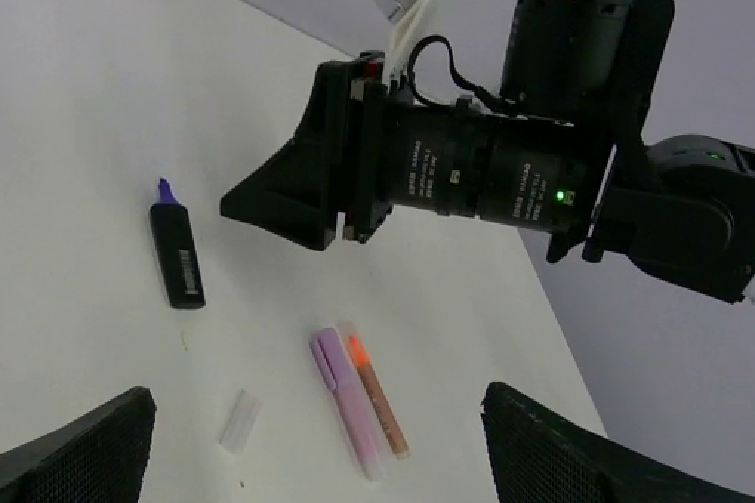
Gripper needs clearance from the orange pen seen at column 357, row 351. Right or left? Answer: left
Does 10in of forward motion overshoot the orange pen seen at column 357, row 351, in terms of where the gripper's fingertips end up? True or false? Answer: true
